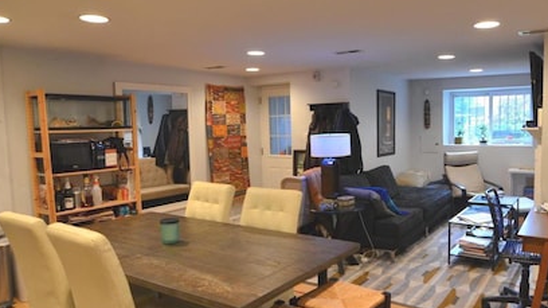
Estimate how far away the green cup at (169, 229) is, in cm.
244.1
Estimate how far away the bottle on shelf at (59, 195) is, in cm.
380.9
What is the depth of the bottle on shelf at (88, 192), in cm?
405.5
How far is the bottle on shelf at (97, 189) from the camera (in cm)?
406.6
